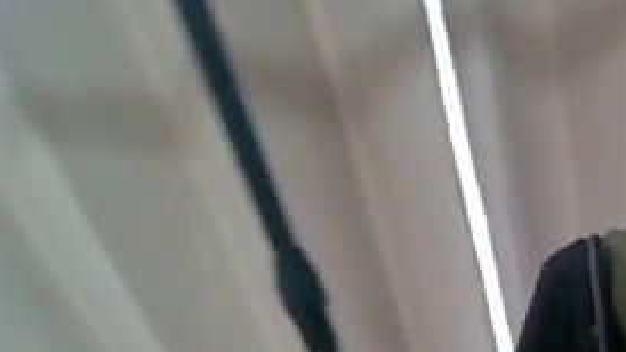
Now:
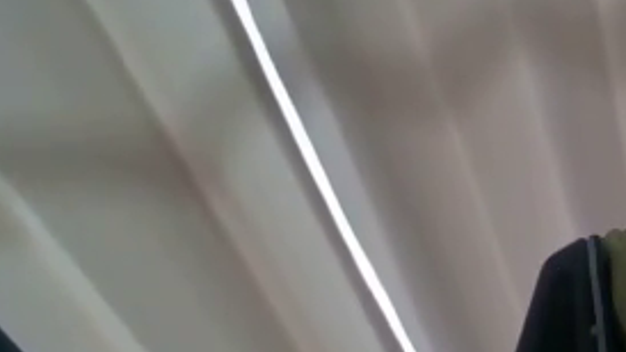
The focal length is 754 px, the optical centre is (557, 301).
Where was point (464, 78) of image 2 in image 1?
[585, 51]
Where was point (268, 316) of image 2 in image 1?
[369, 244]
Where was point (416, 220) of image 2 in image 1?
[521, 168]
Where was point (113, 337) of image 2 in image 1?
[248, 241]
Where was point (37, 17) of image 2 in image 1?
out of view
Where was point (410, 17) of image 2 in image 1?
out of view
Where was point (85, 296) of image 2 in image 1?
[237, 200]
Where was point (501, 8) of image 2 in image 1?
out of view
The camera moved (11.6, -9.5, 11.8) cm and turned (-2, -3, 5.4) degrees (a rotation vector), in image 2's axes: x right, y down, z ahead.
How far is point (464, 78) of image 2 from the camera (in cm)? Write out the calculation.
Same point in image 1: (585, 51)
Lens distortion: small
Without the rotation = (585, 51) rotated by (2, 3, -5.4) degrees = (600, 17)
Parallax in x = 600 − 464 = 136 px
Pixels from centre = 600 − 557 = 43 px
Depth = (focal length × move right − pixels from centre × move ahead) / parallax = (754 × 11.6 − 43 × 11.8) / 136 = (8746.4 − 507.4) / 136 = 8239 / 136 = 60.6 cm
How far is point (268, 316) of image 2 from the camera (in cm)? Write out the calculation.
Same point in image 1: (369, 244)
Lens distortion: small
Without the rotation = (369, 244) rotated by (2, 3, -5.4) degrees = (404, 234)
Parallax in x = 404 − 268 = 136 px
Pixels from centre = 404 − 557 = -153 px
Depth = (focal length × move right − pixels from centre × move ahead) / parallax = (754 × 11.6 − (-153) × 11.8) / 136 = (8746.4 − (-1805.4)) / 136 = 10551.8 / 136 = 77.6 cm
